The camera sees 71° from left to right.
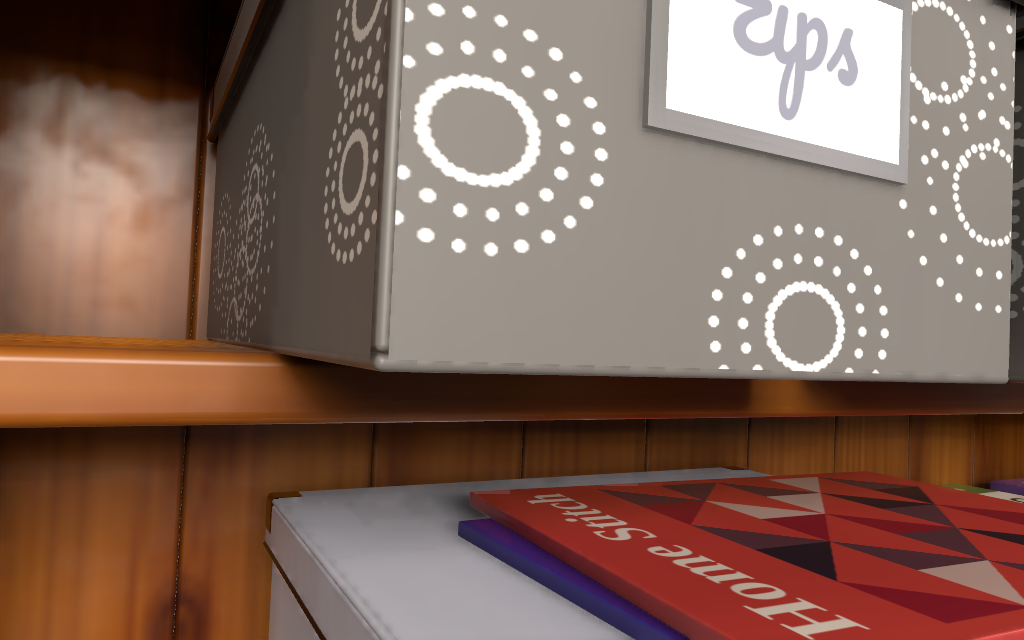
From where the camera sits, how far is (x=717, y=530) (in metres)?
0.300

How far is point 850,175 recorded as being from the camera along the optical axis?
168 mm

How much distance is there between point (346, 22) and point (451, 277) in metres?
0.061

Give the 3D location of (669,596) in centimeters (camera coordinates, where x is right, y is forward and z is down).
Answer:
(4.8, 21.7, 8.4)

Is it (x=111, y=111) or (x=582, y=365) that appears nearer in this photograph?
(x=582, y=365)

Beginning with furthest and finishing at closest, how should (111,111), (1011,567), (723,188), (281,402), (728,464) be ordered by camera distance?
(728,464) > (111,111) > (1011,567) > (281,402) > (723,188)

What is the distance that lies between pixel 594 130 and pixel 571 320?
36mm

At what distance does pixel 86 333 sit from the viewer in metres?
0.361

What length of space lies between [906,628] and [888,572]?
56mm

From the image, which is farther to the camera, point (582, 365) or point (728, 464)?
point (728, 464)

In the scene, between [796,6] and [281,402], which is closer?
[796,6]

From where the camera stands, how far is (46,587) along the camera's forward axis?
35.2 centimetres

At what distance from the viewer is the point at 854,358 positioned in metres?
0.168

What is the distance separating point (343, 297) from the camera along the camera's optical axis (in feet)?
0.436

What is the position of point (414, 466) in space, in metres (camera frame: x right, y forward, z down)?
(-0.060, 0.441, 0.090)

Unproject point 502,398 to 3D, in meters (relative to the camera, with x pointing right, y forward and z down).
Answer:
(-0.003, 0.230, 0.025)

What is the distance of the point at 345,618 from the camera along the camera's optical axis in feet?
0.816

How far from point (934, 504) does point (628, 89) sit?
338mm

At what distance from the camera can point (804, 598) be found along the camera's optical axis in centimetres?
22.0

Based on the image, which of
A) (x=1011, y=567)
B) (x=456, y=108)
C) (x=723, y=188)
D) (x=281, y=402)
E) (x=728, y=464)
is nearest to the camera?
(x=456, y=108)

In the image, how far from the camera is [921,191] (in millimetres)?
181

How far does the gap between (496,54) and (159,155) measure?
314mm

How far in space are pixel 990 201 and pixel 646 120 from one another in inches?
4.68
